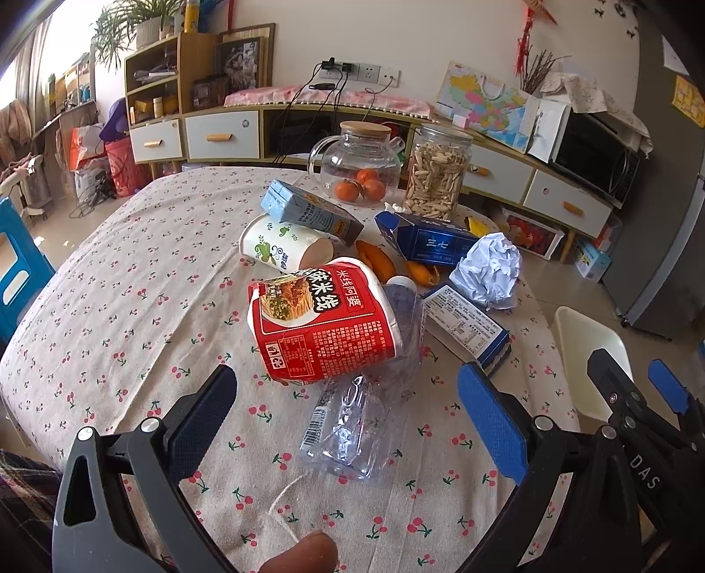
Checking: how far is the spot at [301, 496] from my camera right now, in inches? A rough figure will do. Roughly 6in from the viewpoint.
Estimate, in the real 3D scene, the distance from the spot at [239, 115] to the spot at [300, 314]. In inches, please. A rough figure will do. Roughly 40in.
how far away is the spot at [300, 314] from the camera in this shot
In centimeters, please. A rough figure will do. 17cm, roughly.
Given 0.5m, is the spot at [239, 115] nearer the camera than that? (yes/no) no
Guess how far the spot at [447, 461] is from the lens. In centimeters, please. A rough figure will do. Somewhere near 17cm.
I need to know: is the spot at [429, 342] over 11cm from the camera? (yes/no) yes
